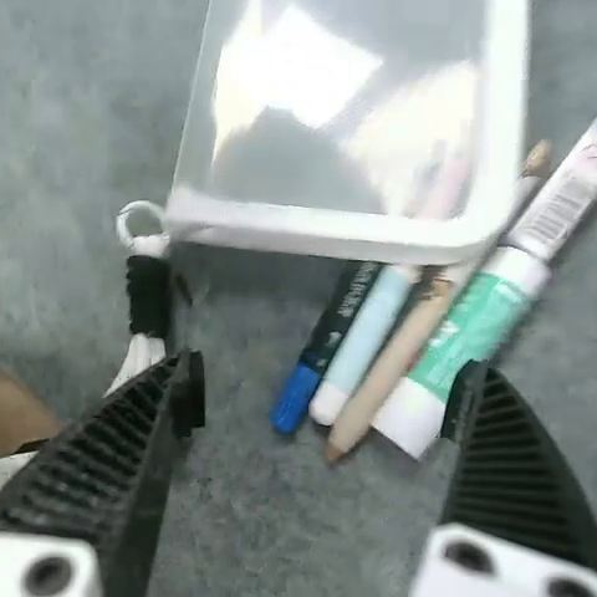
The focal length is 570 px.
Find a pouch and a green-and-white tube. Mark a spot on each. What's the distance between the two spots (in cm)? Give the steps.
Pouch: pixel (348, 124), depth ≈ 22.5 cm
Green-and-white tube: pixel (498, 286), depth ≈ 19.4 cm
Gap in the image plane ≈ 7.9 cm
Depth gap = 22.5 - 19.4 = 3.1 cm
Straight-line distance = sqrt(gap in the image plane^2 + depth gap^2) = sqrt(7.9^2 + 3.1^2) = 8.5 cm
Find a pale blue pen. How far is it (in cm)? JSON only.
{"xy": [367, 342], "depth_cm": 20.4}
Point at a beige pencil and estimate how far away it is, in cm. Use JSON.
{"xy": [384, 379], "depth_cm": 20.0}
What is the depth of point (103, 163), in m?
0.246
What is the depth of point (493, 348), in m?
0.194
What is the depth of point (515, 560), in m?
0.072
